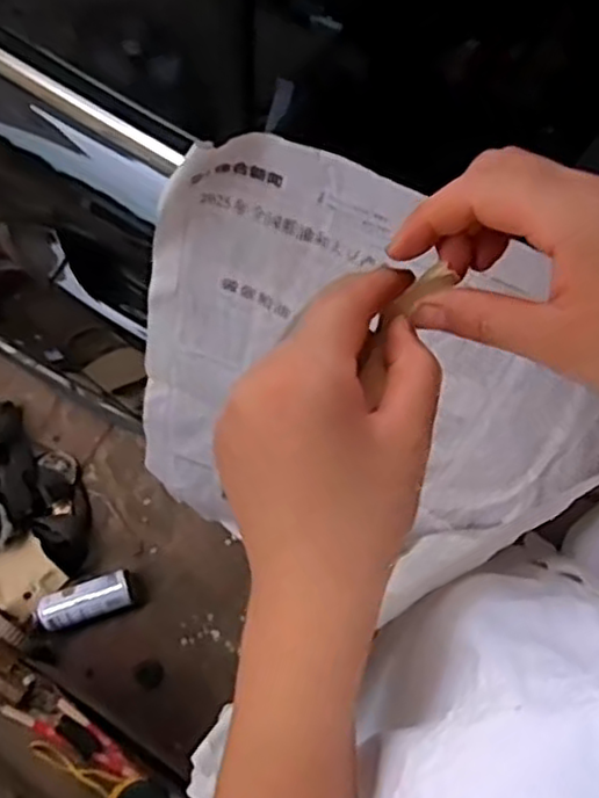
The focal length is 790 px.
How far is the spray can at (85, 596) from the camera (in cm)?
142.1
